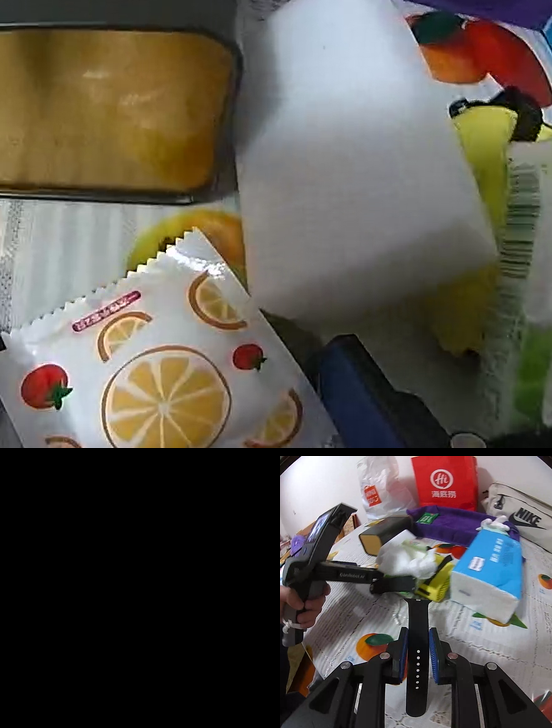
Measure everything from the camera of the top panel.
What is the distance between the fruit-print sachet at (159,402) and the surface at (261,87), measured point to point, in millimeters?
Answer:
About 80 mm.
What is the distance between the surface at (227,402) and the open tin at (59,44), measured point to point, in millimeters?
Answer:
About 82 mm.
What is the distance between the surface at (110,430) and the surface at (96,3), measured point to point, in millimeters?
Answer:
About 88 mm.
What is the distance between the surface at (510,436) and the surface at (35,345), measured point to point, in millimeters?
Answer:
About 111 mm.
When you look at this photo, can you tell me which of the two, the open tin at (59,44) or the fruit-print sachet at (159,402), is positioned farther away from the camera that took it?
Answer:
The fruit-print sachet is more distant.
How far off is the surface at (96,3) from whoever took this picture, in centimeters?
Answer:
The depth is 8.4 cm.
